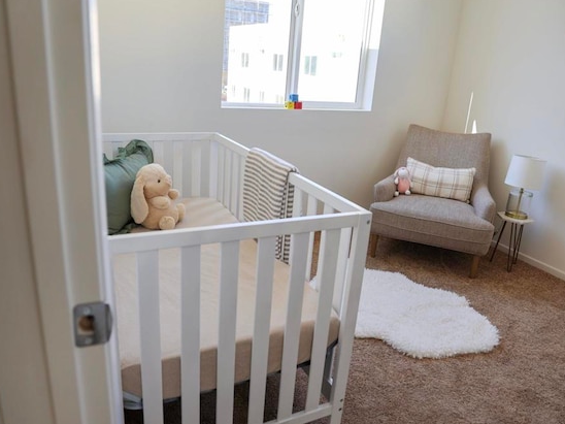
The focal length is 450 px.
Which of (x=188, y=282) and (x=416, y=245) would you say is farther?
(x=416, y=245)

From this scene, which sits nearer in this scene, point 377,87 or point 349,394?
point 349,394

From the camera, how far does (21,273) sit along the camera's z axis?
446 millimetres

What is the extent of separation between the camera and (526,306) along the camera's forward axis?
8.54ft

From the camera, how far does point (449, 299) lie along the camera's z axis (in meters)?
2.60

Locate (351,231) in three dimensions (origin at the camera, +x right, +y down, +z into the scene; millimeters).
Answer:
(205, 59, 1356)

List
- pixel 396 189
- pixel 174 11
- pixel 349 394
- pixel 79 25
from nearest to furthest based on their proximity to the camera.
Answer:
1. pixel 79 25
2. pixel 349 394
3. pixel 174 11
4. pixel 396 189

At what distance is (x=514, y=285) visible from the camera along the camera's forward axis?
2864mm

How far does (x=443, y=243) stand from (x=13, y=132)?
9.17 feet

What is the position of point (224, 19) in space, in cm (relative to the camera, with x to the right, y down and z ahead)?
(-35, -116, 275)

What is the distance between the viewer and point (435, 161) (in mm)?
3442

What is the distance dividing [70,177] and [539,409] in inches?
78.6

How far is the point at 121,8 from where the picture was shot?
2454 millimetres

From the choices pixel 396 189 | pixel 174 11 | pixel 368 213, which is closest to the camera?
pixel 368 213

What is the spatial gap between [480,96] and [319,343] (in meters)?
2.79

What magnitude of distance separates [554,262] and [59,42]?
336 centimetres

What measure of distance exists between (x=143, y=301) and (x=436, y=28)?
328 cm

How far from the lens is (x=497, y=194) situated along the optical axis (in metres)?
3.43

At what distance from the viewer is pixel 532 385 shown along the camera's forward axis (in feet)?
6.34

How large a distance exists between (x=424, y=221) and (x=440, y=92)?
1382 millimetres

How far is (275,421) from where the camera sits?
1.43m

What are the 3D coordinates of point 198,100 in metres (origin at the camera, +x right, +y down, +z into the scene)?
(-0.52, -0.69, 2.82)

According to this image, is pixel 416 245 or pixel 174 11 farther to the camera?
pixel 416 245
